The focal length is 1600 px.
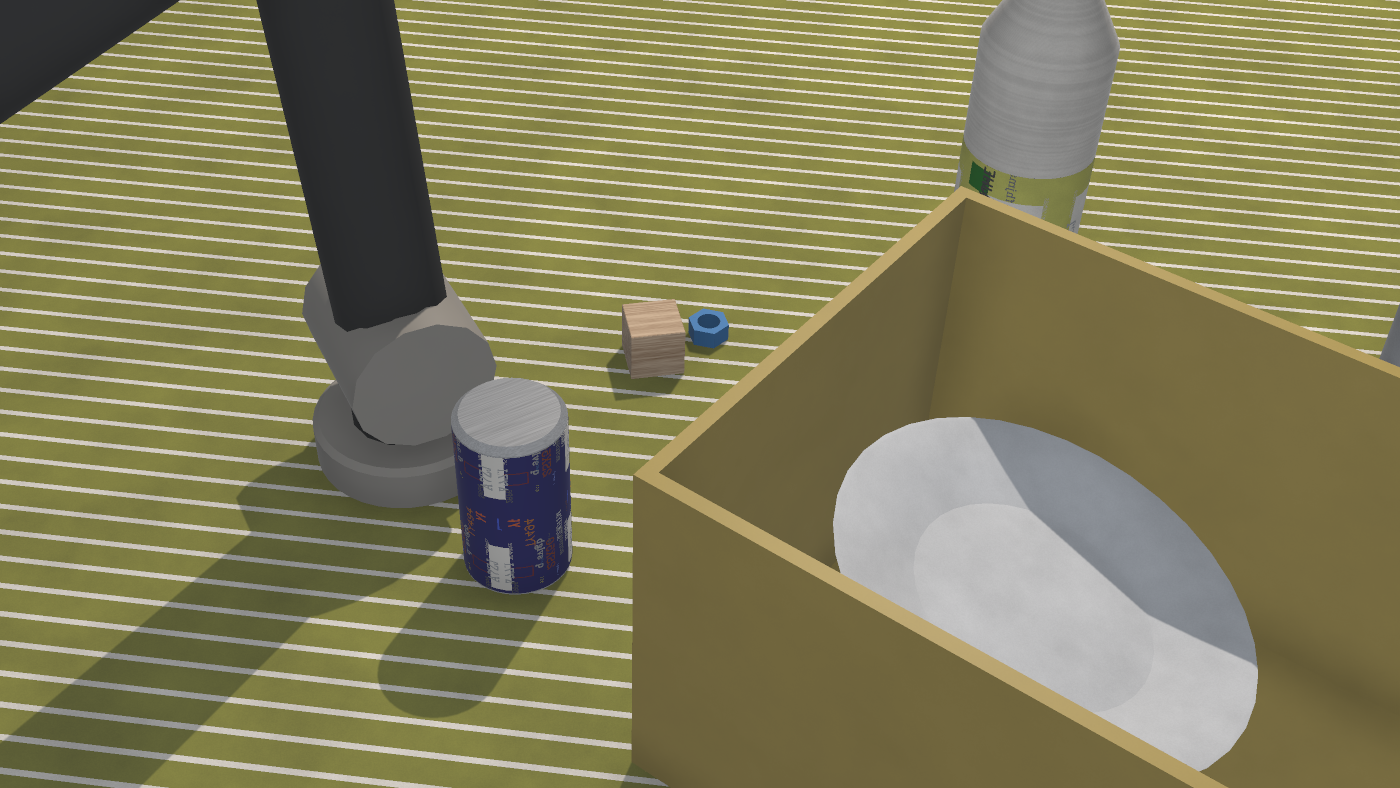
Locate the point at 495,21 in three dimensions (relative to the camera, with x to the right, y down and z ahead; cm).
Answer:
(-18.9, -34.5, 148.5)

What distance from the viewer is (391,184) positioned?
2.890ft

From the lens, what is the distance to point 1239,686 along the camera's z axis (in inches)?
32.30

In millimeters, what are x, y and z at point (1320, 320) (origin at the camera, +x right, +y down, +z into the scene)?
(460, -54, 1189)

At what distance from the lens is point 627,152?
4.357 feet

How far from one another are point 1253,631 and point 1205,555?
0.10 m

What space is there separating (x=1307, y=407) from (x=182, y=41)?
1037 mm

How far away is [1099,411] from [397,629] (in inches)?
16.88

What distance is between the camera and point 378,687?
0.91m

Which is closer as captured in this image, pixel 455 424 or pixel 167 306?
pixel 455 424

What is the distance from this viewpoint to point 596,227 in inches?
49.12

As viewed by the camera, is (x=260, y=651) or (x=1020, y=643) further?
(x=260, y=651)

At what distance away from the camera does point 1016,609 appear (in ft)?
2.73

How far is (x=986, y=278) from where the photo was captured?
92.9 centimetres

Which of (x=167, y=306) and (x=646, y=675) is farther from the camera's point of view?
(x=167, y=306)

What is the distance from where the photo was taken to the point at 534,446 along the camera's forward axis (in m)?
0.89

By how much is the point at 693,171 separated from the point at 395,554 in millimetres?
466
